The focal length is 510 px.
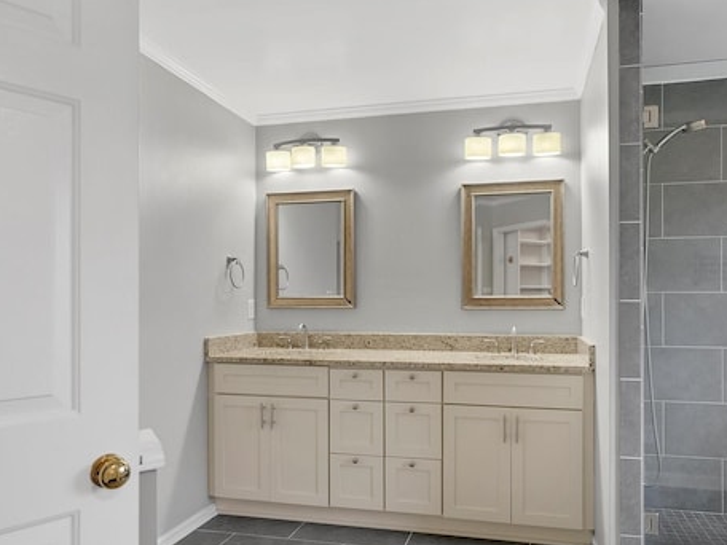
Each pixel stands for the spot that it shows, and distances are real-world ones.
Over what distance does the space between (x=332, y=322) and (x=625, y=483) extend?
6.69ft

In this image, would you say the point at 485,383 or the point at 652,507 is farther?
the point at 485,383

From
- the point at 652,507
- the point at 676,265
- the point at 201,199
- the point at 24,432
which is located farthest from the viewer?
the point at 201,199

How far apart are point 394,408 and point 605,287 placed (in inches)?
49.8

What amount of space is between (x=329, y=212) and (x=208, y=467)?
5.66 feet

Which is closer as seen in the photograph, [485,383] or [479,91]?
[485,383]

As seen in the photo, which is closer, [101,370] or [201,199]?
[101,370]

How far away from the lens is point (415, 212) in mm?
3307

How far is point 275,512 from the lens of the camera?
2.95 meters

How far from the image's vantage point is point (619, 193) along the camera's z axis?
198 cm

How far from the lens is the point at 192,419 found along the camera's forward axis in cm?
291

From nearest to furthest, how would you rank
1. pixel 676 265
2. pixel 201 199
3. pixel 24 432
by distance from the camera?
pixel 24 432, pixel 676 265, pixel 201 199

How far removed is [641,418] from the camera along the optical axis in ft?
6.22

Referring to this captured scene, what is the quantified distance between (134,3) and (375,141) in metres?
2.33

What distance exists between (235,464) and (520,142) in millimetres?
2511

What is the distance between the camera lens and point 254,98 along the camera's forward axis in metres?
3.31

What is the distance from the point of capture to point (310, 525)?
2859mm

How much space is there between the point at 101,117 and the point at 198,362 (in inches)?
82.0

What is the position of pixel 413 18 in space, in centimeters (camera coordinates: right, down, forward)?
(23, -112, 232)

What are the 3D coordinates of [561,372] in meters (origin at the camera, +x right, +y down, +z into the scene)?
(0.99, 0.50, 2.45)

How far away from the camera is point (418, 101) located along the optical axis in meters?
3.28

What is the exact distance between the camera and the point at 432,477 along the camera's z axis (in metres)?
2.65

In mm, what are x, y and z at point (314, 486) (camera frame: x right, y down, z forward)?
(-261, 1188, 2826)
